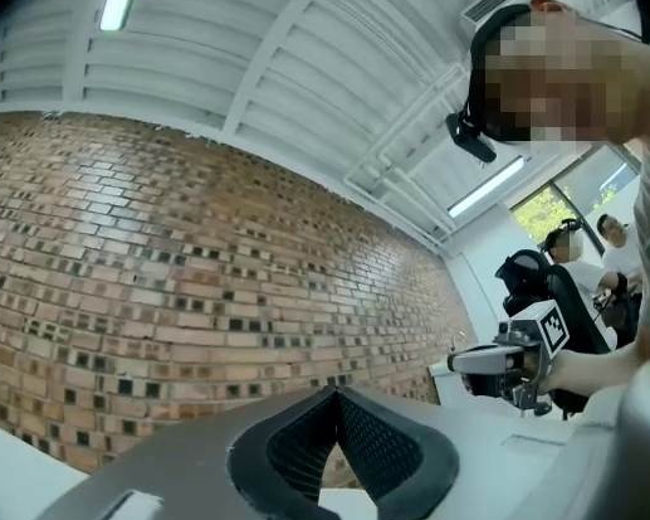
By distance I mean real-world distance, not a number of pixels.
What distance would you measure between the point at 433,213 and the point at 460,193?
22.23 inches

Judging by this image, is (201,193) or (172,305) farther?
(201,193)

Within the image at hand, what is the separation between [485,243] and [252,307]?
10.431ft

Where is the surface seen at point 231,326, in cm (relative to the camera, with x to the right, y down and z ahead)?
(-34.2, 23.7, 62.5)

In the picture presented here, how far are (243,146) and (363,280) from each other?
1355mm

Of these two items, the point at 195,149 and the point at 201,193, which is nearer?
the point at 201,193

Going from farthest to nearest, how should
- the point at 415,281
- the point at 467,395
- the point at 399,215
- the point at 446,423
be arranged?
the point at 399,215 → the point at 415,281 → the point at 467,395 → the point at 446,423

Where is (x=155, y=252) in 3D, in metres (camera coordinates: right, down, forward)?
(-0.655, -0.048, 0.599)

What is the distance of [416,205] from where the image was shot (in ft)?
7.16

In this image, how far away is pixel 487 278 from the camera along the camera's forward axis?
7.327ft

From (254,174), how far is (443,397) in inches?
79.65

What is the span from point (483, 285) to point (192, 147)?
3.53 metres

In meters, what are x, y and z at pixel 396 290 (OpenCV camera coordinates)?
(0.562, 0.229, 1.416)

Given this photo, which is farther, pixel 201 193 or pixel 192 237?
pixel 201 193

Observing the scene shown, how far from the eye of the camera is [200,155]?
1030mm

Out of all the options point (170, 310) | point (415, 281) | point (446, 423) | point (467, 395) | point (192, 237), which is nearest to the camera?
point (446, 423)

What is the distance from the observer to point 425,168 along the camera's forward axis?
2017mm

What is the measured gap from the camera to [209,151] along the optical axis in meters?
1.10

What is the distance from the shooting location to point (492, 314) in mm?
2055

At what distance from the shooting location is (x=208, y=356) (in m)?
0.52

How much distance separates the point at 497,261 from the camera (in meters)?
2.17

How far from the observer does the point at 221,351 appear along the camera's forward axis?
1.821ft

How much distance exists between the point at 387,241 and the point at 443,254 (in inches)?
65.57
